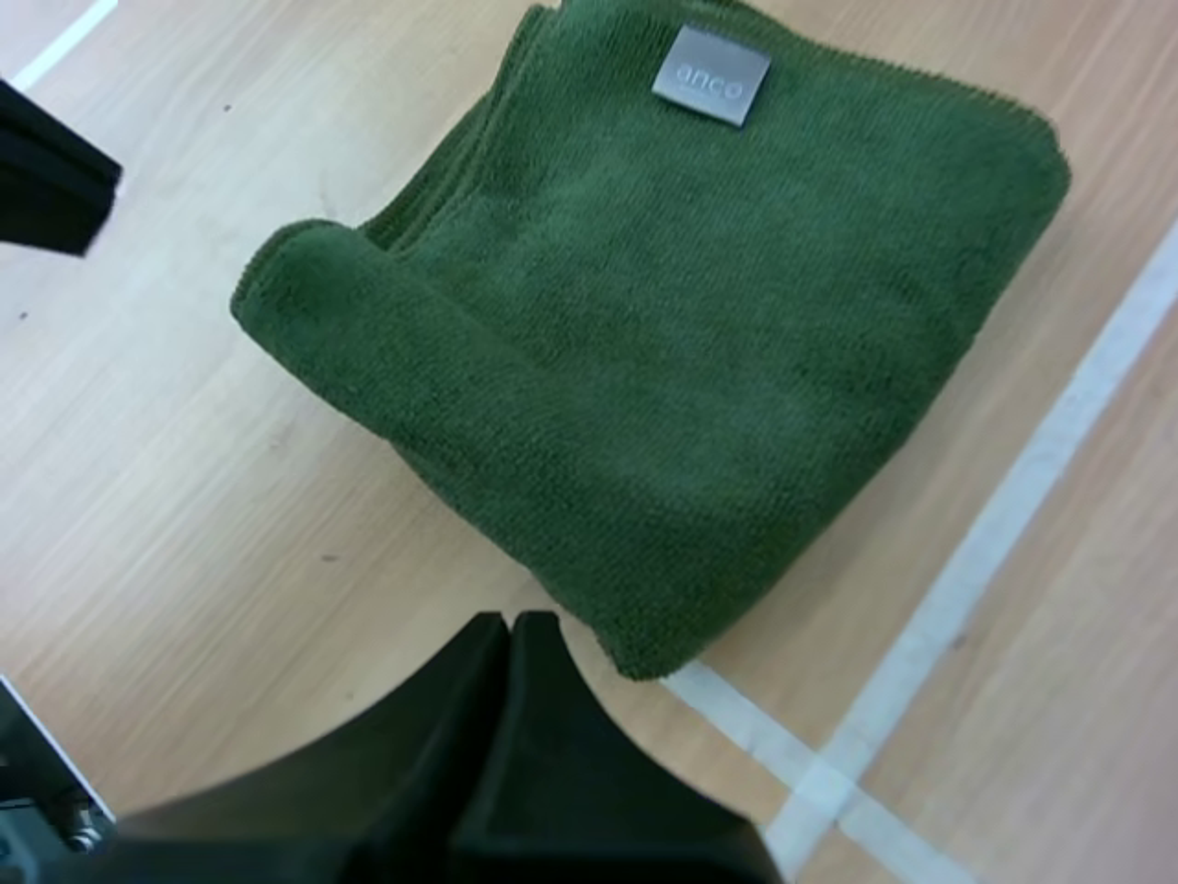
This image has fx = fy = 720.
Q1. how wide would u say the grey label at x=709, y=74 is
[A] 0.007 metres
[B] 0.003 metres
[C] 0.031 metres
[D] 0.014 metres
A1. [C]

